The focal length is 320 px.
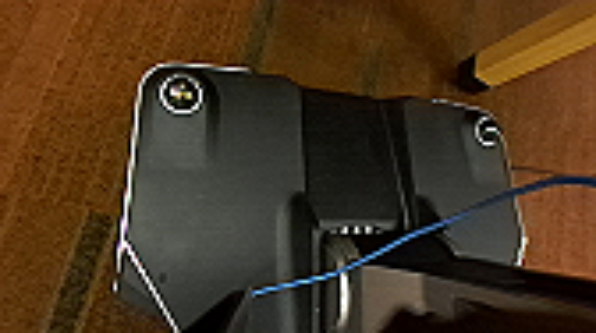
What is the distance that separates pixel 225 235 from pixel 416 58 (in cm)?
81.7

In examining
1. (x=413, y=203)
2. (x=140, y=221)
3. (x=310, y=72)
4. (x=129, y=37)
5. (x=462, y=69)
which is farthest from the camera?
(x=462, y=69)

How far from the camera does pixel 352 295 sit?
0.35 m

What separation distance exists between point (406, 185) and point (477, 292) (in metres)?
0.32

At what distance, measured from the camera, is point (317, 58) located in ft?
2.75

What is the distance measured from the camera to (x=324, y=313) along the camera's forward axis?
361 millimetres

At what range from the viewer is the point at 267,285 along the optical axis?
0.39 m

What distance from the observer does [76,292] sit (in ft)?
1.98

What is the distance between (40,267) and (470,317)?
0.70m

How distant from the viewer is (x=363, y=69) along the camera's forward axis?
34.93 inches

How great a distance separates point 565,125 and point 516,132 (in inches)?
10.02

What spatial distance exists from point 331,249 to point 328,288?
0.04m

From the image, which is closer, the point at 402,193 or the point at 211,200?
the point at 211,200

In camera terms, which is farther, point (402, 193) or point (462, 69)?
point (462, 69)

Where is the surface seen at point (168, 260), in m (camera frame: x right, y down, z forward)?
(-0.151, 0.110, 0.377)

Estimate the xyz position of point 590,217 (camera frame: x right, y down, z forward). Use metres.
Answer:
(1.037, 0.182, 1.138)

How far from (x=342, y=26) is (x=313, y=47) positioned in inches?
4.51

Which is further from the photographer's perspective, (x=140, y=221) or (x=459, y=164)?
(x=459, y=164)

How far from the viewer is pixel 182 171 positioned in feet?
1.34

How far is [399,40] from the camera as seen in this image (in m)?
0.94

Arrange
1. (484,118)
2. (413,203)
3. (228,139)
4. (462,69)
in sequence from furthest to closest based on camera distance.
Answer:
(462,69)
(484,118)
(413,203)
(228,139)

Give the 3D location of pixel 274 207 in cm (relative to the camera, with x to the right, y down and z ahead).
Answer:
(-3.0, 5.4, 42.8)

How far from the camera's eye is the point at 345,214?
490mm
